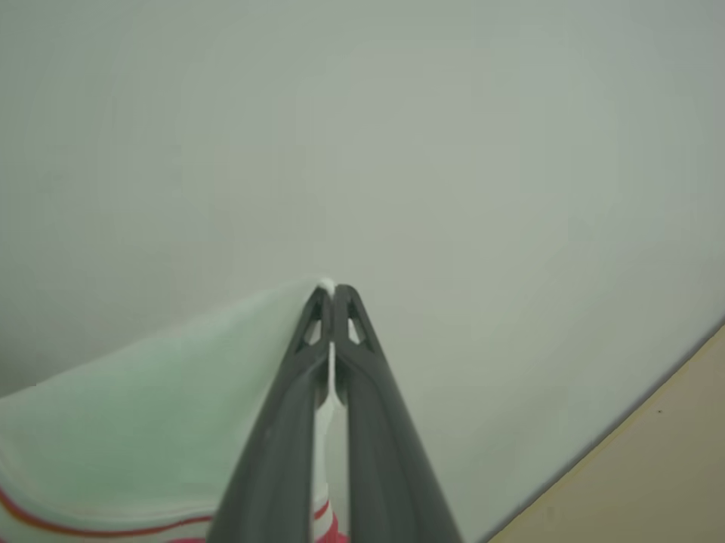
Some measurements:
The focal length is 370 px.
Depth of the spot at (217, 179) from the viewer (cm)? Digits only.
52.0
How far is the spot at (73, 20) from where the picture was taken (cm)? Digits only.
39.0
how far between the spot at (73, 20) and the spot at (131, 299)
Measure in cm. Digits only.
35.9
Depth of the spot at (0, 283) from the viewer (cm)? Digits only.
42.1
